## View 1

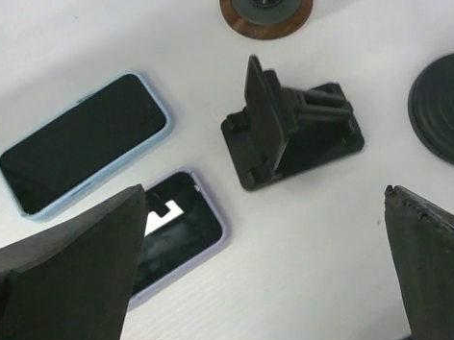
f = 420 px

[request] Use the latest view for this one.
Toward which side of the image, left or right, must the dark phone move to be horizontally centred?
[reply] Right.
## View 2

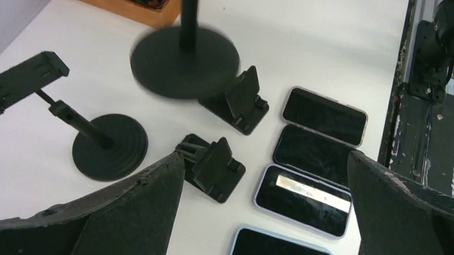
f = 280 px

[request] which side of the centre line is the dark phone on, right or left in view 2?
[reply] Right.
